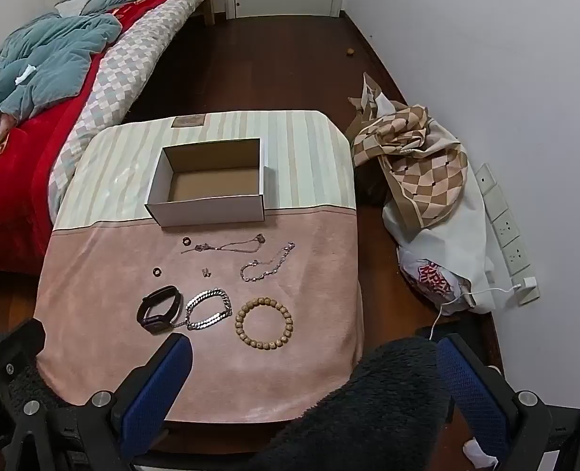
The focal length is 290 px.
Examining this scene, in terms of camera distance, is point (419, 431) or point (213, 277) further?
point (213, 277)

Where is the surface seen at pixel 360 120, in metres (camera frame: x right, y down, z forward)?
(0.243, -0.413, 0.965)

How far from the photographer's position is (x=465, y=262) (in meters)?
0.689

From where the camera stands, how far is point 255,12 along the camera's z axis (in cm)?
189.5

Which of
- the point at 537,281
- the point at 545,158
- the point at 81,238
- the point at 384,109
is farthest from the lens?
the point at 384,109

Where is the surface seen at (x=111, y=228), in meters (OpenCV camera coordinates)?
(-0.325, -0.018, 0.459)

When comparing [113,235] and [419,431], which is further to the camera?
[113,235]

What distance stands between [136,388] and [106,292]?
422mm

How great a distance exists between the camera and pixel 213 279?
1.384ft

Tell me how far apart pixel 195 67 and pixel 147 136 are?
4.143 ft

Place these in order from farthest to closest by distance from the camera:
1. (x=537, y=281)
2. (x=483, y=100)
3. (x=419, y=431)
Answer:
(x=483, y=100), (x=537, y=281), (x=419, y=431)

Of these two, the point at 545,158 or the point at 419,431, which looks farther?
the point at 545,158

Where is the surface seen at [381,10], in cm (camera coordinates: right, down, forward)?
(49.4, -134.2, 127.7)

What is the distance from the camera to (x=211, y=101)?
1325mm

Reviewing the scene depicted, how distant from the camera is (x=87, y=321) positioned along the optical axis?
1.238 ft

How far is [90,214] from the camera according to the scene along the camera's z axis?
471mm

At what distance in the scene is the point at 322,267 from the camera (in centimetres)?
43.4

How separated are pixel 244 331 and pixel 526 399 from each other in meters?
0.368

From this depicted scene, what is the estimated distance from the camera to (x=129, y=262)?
42.9 cm

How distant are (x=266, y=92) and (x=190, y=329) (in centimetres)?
129.8

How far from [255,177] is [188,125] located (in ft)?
0.735

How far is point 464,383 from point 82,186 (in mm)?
684

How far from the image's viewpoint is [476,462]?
0.590 meters
